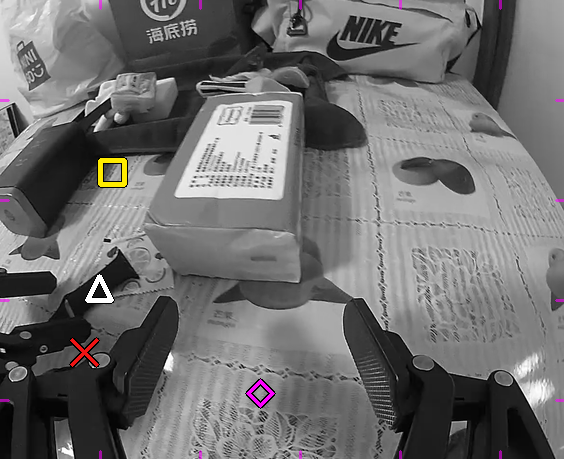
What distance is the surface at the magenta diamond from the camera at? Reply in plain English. The distance between the lens and the surface at the magenta diamond is 145 mm.
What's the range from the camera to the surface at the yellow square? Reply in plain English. The surface at the yellow square appears at a camera distance of 288 mm.
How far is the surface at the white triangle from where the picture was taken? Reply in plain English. The depth at the surface at the white triangle is 185 mm.
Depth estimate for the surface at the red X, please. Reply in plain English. From where the picture was taken, the surface at the red X is about 159 mm away.
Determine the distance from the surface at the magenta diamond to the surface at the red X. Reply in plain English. The straight-line distance between the surface at the magenta diamond and the surface at the red X is 124 mm.
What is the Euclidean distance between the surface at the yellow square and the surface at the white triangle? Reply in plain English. The estimated distance from the surface at the white triangle to the surface at the yellow square is 158 mm.
